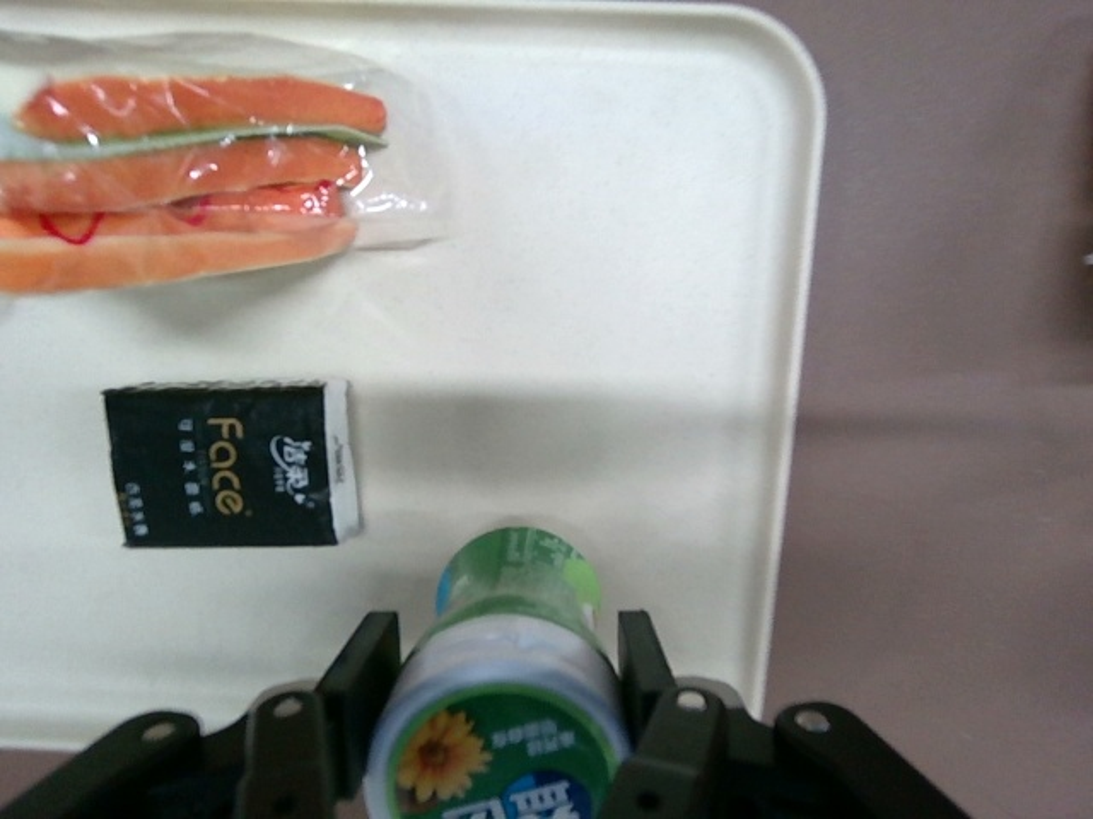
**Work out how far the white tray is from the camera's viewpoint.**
About 22.7 cm.

